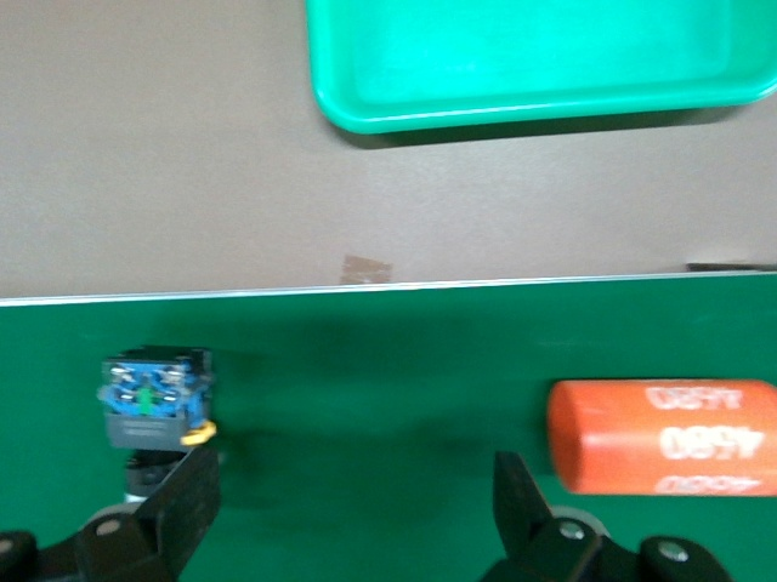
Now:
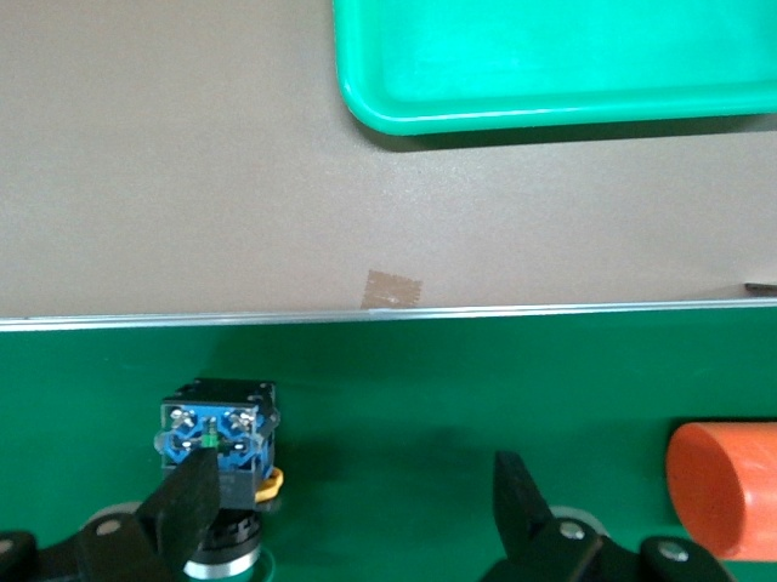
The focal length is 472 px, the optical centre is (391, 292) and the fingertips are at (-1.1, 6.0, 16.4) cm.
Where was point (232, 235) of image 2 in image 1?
[224, 226]
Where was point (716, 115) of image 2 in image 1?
[651, 111]
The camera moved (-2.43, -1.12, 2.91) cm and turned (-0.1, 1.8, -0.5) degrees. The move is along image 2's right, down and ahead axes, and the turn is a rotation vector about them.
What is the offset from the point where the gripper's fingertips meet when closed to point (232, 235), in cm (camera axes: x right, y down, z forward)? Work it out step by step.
Same point in image 1: (224, 226)
Lens distortion: small
With the camera's turn undone = (224, 226) rotated by (0.1, -1.8, 0.5) degrees = (208, 223)
Disparity in x = 208 − 232 = -24 px
Pixels from centre = 208 − 391 = -183 px
Depth = (focal length × move right − pixels from centre × move ahead) / disparity = (472 × (-2.43) − (-183) × 2.91) / (-24) = (-1146.96 − (-532.53)) / (-24) = -614.43 / (-24) = 25.6 cm
Right of the camera = (x − centre x) × depth / focal length = (232 − 391) × 25.6 / 472 = -8.6 cm
Down from the camera = (y − centre y) × depth / focal length = (235 − 292) × 25.6 / 472 = -3.1 cm
From the fingertips = (right, down, depth) − fingertips = (-8.6, -3.1, 25.6) − (-1.1, 6.0, 16.4) = (-7.5, -9.1, 9.2) cm
Between the fingers? no
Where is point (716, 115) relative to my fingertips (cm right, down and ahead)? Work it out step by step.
Same point in image 1: (651, 111)
Lens distortion: small
With the camera's turn undone = (651, 111) rotated by (0.1, -1.8, 0.5) degrees = (634, 115)
Disparity in x = 634 − 716 = -82 px
Pixels from centre = 634 − 391 = 243 px
Depth = (focal length × move right − pixels from centre × move ahead) / disparity = (472 × (-2.43) − 243 × 2.91) / (-82) = (-1146.96 − 707.13) / (-82) = -1854.09 / (-82) = 22.6 cm
Right of the camera ≈ 15.8 cm
Down from the camera ≈ -8.7 cm
From the fingertips = (right, down, depth) − fingertips = (15.8, -8.7, 22.6) − (-1.1, 6.0, 16.4) = (16.9, -14.7, 6.2) cm
Between the fingers? no
